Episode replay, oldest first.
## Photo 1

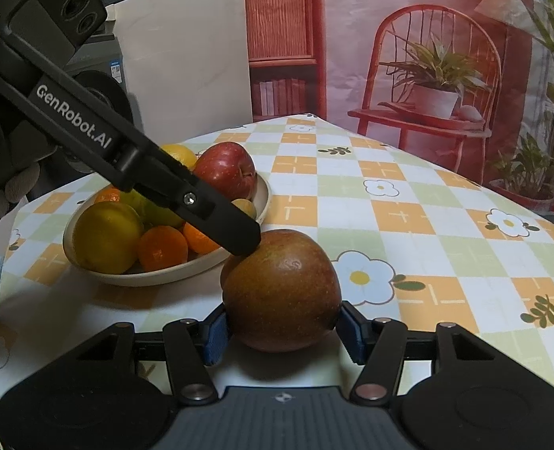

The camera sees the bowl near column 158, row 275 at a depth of 0.17 m.
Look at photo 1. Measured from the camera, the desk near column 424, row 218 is 0.26 m away.
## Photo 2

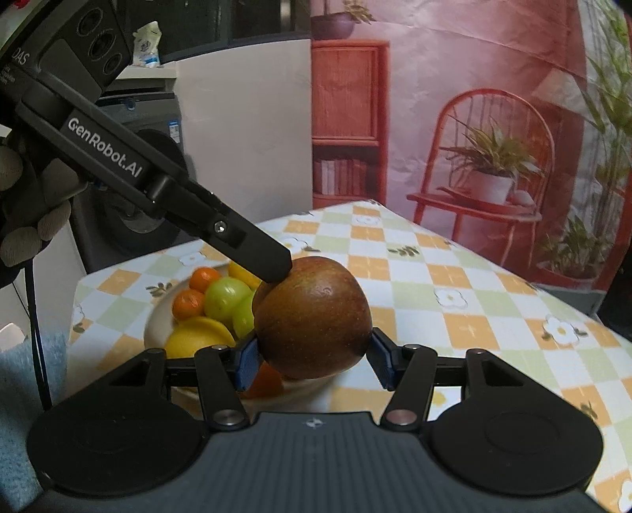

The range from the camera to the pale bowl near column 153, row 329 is 0.23 m.
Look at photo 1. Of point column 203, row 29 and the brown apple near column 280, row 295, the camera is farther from point column 203, row 29.
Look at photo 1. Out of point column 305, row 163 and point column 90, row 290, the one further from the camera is point column 305, row 163.
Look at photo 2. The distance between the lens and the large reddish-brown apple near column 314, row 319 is 0.11 m.
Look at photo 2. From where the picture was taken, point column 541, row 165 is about 0.64 m away.
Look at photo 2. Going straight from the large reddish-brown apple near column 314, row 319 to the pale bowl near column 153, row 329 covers 0.19 m.
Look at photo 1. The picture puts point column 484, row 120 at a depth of 0.68 m.
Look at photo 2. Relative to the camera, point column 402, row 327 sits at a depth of 0.28 m.
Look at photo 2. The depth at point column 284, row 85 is 0.97 m.
